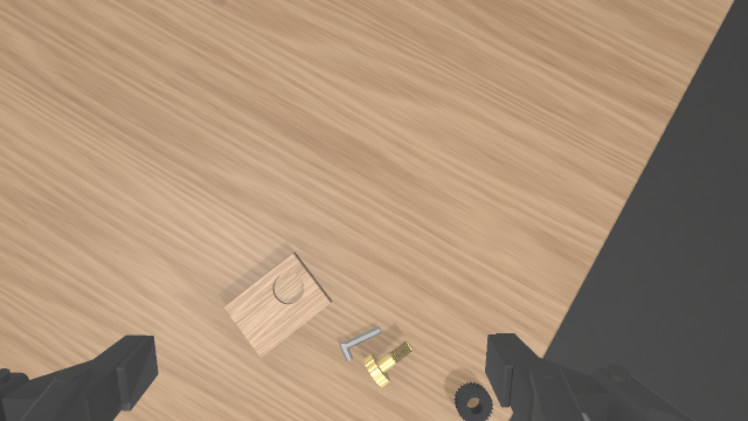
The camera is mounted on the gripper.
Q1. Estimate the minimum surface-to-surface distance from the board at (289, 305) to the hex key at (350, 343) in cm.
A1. 3 cm.

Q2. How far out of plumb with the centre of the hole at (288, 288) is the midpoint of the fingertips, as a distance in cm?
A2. 6 cm.

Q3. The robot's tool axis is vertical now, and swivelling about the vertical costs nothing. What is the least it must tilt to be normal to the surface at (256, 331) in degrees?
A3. 0°.

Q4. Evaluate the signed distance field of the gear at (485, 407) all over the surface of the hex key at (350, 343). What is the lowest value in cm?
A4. 7 cm.

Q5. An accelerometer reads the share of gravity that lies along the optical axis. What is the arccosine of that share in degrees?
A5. 5°.

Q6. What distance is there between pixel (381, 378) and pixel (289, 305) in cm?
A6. 9 cm.

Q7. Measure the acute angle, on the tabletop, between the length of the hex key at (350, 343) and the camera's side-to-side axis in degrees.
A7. 25°.

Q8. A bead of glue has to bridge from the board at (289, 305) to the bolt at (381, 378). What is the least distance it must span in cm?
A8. 5 cm.

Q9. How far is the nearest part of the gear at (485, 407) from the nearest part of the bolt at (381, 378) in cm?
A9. 5 cm.

